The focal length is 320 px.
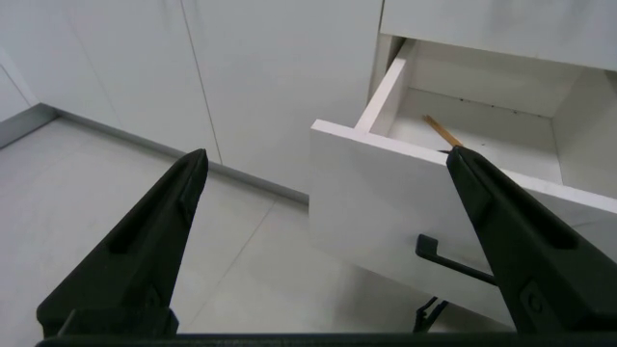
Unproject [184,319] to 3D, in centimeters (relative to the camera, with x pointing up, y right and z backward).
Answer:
(-30.7, -27.5, -68.9)

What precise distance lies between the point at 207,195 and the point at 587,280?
91.3cm

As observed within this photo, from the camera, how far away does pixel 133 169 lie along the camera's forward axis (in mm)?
973

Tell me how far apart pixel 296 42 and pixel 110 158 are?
79.0 centimetres

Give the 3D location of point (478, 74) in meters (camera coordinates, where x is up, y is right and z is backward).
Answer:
(0.209, 0.334, -0.612)

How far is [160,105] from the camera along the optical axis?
31.58 inches

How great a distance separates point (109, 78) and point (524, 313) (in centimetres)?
99.1

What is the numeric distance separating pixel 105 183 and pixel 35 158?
0.30 m

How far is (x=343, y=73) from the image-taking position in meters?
0.55

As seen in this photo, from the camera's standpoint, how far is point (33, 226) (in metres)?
0.84

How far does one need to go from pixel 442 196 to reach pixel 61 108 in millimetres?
1215

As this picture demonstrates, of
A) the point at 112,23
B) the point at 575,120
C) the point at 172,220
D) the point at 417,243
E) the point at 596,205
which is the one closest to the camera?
the point at 172,220

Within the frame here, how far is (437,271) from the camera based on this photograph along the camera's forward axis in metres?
0.38

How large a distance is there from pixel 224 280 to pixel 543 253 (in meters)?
0.74

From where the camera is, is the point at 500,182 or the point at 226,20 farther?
the point at 226,20

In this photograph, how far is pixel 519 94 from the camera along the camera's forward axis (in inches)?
23.87

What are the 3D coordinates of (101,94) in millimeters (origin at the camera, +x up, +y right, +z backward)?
(244, -590, -882)

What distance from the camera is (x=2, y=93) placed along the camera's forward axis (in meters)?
1.00

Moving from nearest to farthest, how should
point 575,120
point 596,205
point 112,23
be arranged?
point 596,205
point 575,120
point 112,23

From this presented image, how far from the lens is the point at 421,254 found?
0.34 meters

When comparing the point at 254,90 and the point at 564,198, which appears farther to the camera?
the point at 254,90

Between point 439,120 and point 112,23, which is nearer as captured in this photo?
point 439,120

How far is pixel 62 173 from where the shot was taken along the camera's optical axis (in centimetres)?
96.7
